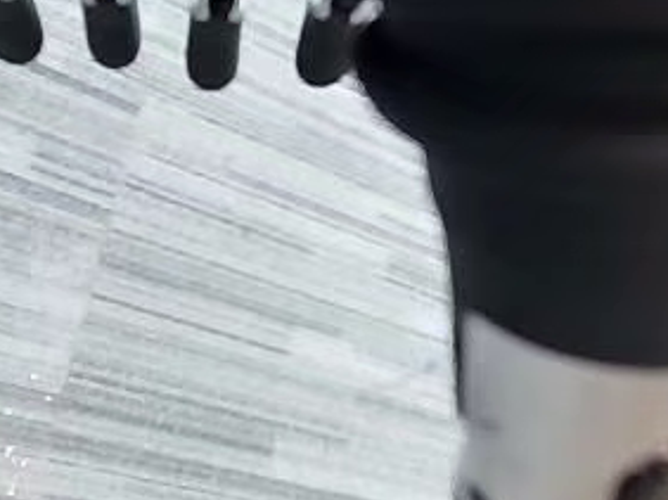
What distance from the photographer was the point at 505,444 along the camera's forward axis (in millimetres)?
86

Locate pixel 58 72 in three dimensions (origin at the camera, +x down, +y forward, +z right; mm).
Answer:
(-157, 591, -244)

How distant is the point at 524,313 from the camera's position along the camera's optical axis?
0.07 meters

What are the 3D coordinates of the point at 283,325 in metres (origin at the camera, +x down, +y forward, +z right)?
(0.074, 0.715, -0.053)

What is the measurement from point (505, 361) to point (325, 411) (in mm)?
680

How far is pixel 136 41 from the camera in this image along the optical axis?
0.17 metres

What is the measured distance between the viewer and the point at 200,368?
65.9 centimetres

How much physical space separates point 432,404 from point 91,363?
15.27 inches

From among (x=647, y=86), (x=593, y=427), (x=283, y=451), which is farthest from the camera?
(x=283, y=451)

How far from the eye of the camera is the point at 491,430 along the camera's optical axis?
0.09 metres

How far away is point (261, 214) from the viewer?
710 millimetres

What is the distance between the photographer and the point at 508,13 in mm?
49

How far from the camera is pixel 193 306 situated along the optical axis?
65.8cm

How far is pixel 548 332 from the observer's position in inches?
2.73

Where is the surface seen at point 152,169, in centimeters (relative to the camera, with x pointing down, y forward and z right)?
(-7.5, 64.2, -16.9)

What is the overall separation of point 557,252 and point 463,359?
0.04 meters

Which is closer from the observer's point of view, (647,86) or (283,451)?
(647,86)

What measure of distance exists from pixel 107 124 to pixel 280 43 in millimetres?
217

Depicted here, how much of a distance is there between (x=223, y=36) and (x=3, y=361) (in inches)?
18.14

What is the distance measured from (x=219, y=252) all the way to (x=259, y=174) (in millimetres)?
92

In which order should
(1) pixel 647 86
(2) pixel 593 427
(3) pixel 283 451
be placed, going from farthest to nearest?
1. (3) pixel 283 451
2. (2) pixel 593 427
3. (1) pixel 647 86
